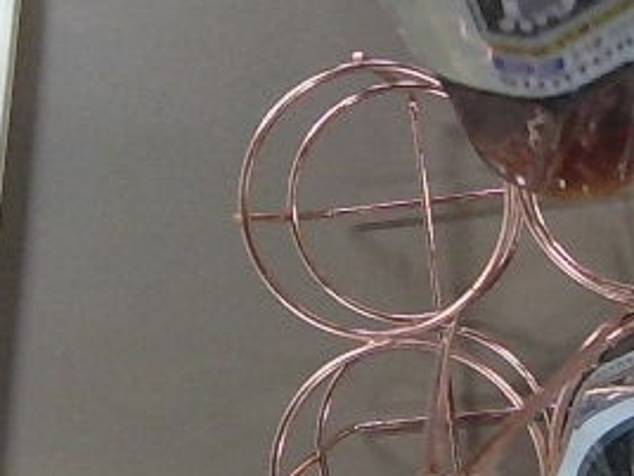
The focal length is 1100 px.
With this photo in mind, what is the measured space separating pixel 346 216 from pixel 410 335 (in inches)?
2.23

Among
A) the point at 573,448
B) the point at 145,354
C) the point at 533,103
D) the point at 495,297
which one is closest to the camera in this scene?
the point at 533,103

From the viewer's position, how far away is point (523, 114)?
0.686 feet

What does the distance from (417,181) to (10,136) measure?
187 millimetres

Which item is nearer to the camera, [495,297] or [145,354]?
[495,297]

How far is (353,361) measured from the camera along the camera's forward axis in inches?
18.22

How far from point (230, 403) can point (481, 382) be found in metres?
0.106

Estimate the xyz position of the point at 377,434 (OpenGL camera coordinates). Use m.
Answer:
(0.025, -0.080, -0.459)

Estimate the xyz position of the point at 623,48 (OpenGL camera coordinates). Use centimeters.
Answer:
(5.2, 3.2, -18.3)

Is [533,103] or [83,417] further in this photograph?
[83,417]

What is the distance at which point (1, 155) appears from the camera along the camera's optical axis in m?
0.500

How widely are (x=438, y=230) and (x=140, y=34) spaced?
0.527ft

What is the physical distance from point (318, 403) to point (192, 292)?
72mm

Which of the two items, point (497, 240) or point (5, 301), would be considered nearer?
point (497, 240)

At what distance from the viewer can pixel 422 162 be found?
458 millimetres

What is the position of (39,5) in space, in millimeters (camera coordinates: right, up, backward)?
(-127, 106, -505)

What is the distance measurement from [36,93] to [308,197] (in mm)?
135

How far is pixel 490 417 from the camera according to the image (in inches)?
17.64

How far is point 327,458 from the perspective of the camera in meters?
0.464

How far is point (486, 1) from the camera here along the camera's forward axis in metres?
0.163

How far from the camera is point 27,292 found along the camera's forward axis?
49.9 centimetres

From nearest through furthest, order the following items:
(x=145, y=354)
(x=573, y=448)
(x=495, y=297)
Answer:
(x=573, y=448) < (x=495, y=297) < (x=145, y=354)

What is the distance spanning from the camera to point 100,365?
489 mm
